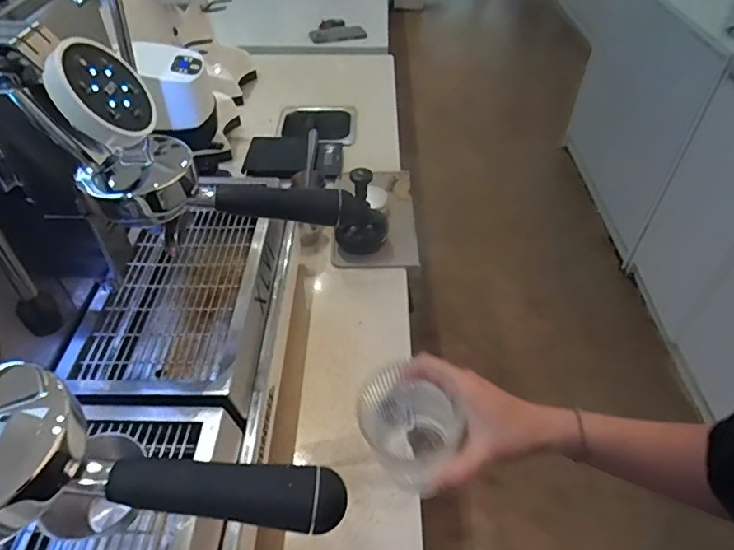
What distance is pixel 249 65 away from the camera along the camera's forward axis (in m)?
1.194

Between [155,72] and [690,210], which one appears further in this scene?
[690,210]

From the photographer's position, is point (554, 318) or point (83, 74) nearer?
point (83, 74)

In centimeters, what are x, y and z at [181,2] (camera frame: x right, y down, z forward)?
(-31.1, -45.7, 85.1)

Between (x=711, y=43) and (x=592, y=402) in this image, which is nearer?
(x=711, y=43)

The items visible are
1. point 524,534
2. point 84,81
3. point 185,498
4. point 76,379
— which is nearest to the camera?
point 185,498

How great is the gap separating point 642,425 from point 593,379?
51.95 inches

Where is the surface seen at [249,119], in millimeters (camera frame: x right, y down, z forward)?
(-259, -342, 1116)

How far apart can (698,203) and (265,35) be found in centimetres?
160.7

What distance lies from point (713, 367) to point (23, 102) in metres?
1.780

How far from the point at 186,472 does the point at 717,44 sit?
1.543 metres

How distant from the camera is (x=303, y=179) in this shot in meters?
0.864

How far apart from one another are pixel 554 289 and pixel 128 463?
4.928 ft

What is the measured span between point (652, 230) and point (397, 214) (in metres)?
1.007

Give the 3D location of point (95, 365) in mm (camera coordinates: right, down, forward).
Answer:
(-260, 86, 484)

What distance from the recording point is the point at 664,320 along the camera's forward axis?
1.555m

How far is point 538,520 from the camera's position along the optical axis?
3.981 feet

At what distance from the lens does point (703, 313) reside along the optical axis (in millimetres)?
1485

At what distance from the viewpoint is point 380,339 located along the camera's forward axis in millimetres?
721

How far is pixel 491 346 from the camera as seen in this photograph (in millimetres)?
1602

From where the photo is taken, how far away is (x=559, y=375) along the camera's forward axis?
159.5 centimetres

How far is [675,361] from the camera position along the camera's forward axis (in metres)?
1.562

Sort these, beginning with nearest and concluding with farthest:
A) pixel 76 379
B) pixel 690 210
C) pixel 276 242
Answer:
pixel 76 379 → pixel 276 242 → pixel 690 210
